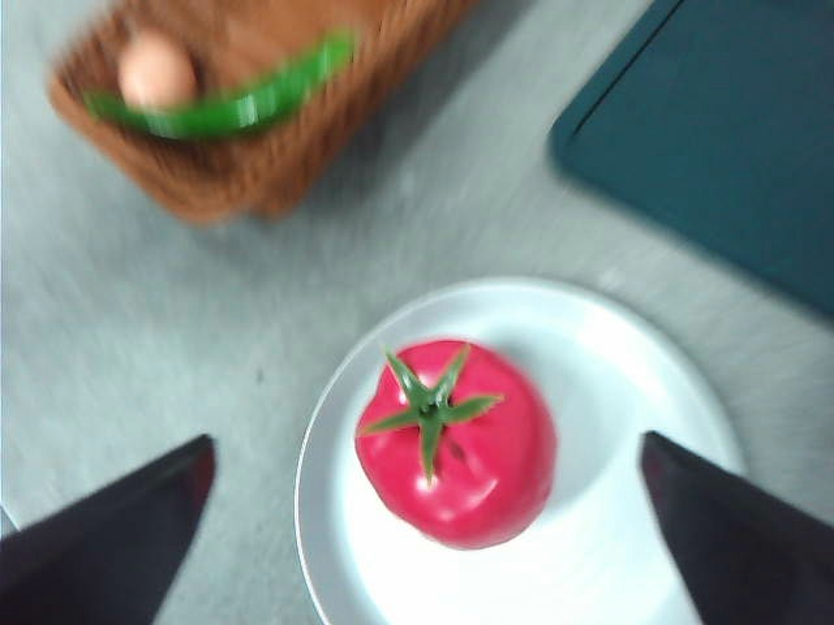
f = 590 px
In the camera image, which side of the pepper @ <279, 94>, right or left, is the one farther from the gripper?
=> Left
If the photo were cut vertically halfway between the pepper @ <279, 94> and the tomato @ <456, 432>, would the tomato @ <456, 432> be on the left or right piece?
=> Right
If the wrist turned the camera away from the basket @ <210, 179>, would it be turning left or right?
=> Right
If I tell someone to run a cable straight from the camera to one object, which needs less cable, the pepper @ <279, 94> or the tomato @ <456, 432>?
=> The tomato
